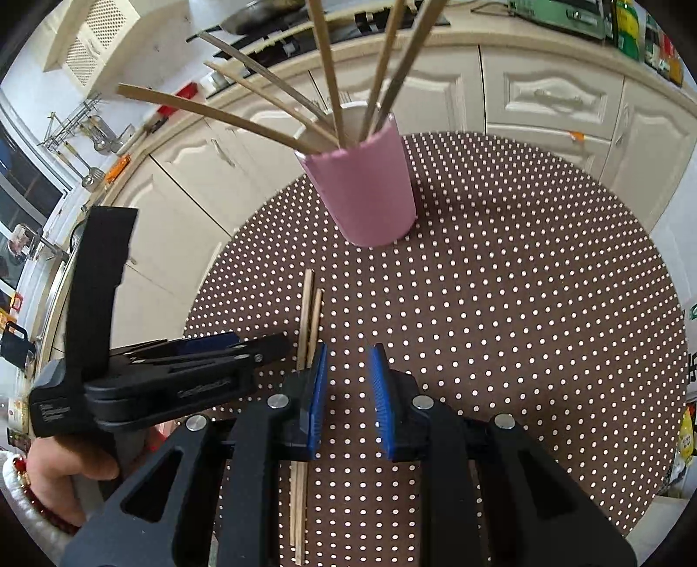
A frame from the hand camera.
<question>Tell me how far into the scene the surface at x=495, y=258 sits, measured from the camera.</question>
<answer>approximately 19.0 centimeters</answer>
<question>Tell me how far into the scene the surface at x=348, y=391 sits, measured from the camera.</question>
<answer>approximately 18.4 centimeters</answer>
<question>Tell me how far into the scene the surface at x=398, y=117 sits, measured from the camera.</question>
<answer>approximately 55.5 centimeters</answer>
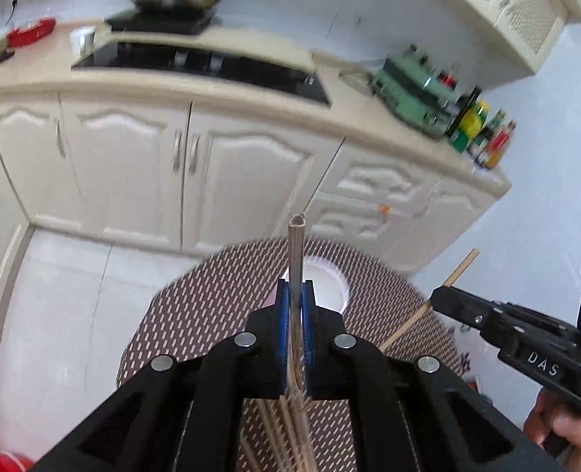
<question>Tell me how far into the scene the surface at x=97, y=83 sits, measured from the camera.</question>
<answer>approximately 42.2 centimeters</answer>
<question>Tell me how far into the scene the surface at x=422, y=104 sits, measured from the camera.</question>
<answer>approximately 67.8 centimeters</answer>
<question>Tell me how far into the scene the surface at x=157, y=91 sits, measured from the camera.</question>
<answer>approximately 47.6 centimeters</answer>
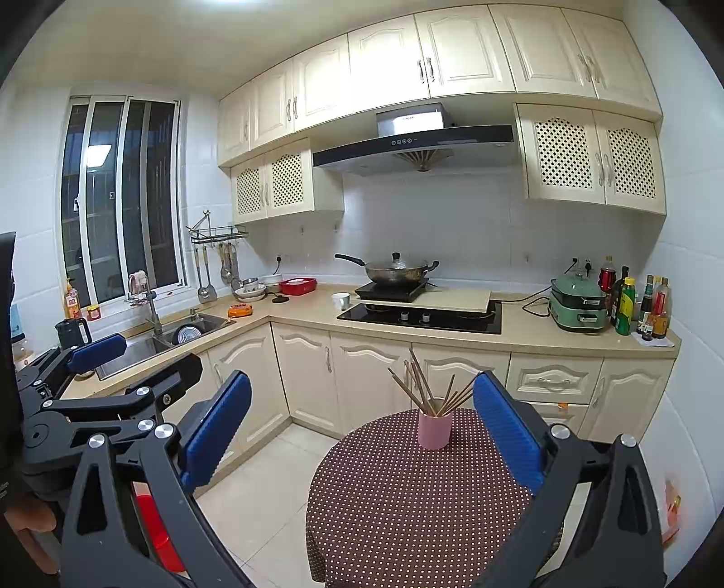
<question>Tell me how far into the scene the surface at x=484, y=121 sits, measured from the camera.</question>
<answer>approximately 104.7 centimeters</answer>
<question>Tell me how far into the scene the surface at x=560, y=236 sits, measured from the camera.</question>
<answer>approximately 110.6 centimeters</answer>
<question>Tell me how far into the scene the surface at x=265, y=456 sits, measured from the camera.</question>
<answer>approximately 130.6 centimeters</answer>
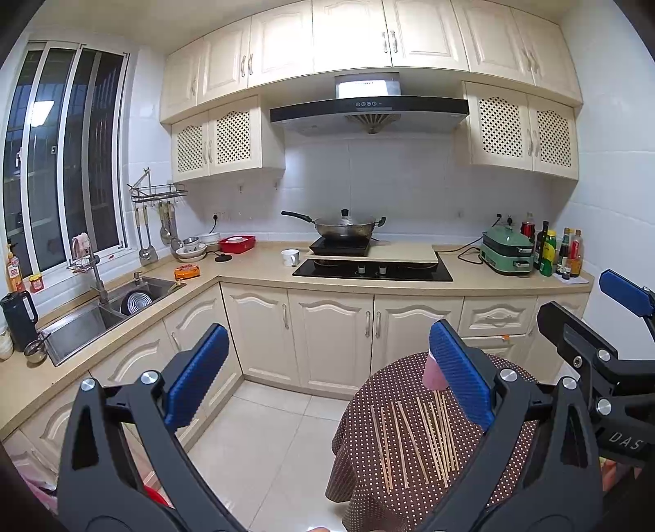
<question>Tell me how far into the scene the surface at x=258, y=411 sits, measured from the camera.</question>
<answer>approximately 116.3 centimeters</answer>
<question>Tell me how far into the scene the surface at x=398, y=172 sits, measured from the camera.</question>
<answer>approximately 135.2 centimeters</answer>
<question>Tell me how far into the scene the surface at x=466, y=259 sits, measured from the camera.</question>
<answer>approximately 122.5 centimeters</answer>
